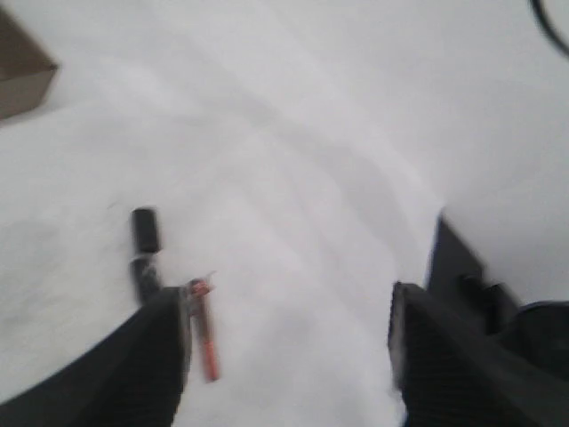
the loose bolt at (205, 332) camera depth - 35.3 centimetres.
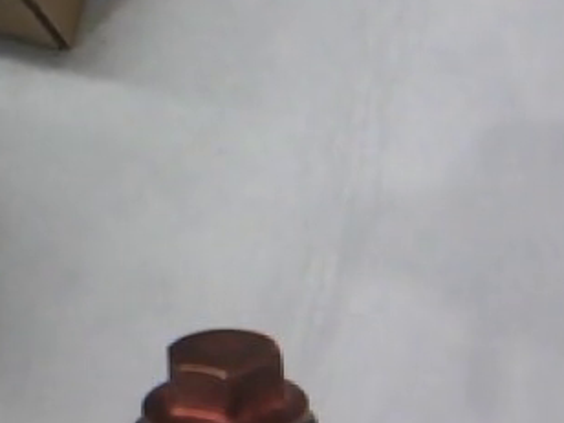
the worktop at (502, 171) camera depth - 25.8 centimetres.
